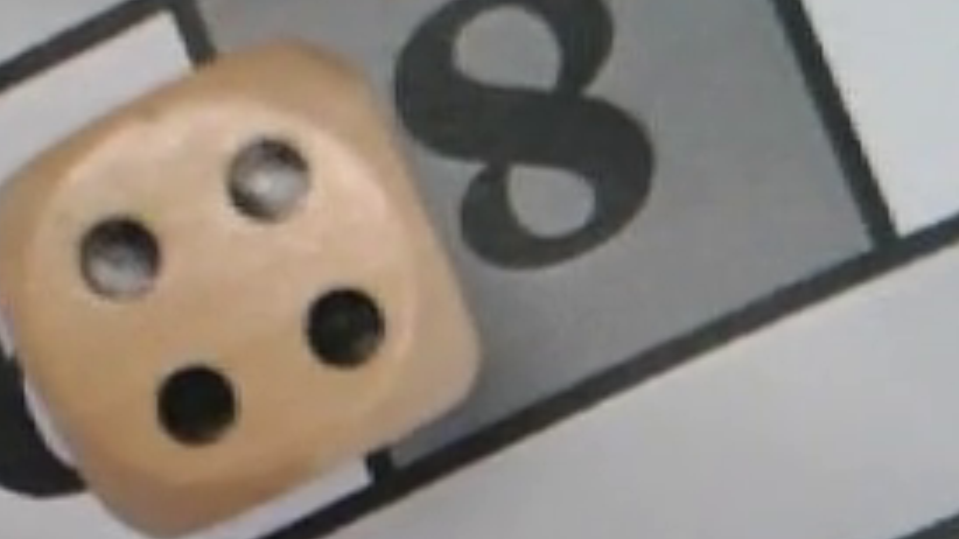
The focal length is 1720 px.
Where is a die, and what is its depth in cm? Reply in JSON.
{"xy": [225, 288], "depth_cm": 11.8}
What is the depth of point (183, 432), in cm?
12.0
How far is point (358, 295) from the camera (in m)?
0.120
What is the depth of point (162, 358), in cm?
11.8
